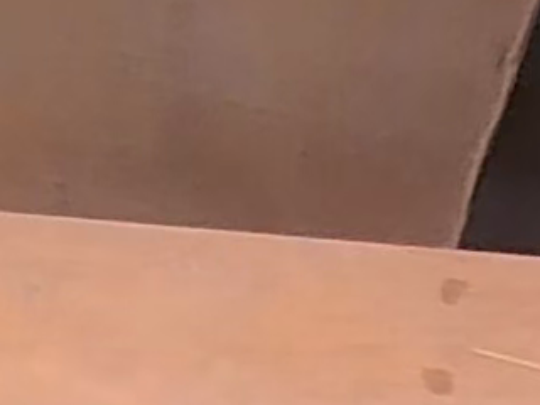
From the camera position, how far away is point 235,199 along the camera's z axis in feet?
3.670

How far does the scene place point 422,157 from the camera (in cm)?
102.0

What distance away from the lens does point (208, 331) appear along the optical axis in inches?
27.59

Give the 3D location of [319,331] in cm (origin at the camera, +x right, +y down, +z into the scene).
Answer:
(3.4, 8.9, 71.1)

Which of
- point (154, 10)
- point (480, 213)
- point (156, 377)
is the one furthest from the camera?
point (480, 213)

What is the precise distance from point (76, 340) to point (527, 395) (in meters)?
0.303

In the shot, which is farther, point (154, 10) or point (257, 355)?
point (154, 10)

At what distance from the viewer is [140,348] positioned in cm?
69.5

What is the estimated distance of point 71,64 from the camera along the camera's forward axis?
1.070m

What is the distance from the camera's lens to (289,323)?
2.329ft

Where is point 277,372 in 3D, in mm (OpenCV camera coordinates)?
(5, 114, 690)

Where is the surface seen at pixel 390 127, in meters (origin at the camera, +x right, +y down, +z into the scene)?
(0.114, -0.072, 1.014)

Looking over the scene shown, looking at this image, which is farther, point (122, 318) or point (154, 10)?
point (154, 10)

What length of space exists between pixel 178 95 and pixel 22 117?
0.201 meters

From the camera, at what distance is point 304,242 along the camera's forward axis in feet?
2.442

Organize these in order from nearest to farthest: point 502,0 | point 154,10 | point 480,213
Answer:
point 502,0
point 154,10
point 480,213

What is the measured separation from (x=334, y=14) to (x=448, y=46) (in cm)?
10.4

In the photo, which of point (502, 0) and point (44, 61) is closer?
point (502, 0)

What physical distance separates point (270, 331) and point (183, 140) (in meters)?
0.423

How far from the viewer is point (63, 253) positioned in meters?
0.733

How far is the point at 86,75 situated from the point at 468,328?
0.525 meters

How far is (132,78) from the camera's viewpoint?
105.2cm

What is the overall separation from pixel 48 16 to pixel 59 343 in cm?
45.7
